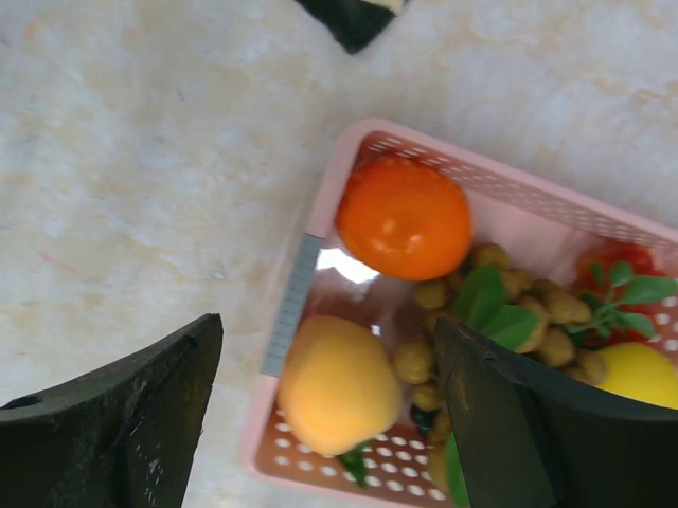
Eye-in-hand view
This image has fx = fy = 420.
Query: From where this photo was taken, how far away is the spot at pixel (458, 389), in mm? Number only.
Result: 115
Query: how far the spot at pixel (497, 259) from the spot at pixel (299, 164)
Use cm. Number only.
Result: 14.5
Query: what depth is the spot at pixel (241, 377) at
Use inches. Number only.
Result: 12.2
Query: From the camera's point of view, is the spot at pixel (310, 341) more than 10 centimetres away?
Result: Yep.
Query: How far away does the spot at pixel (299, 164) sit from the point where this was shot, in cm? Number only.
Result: 28.2
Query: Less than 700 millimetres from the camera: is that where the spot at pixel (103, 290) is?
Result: Yep.
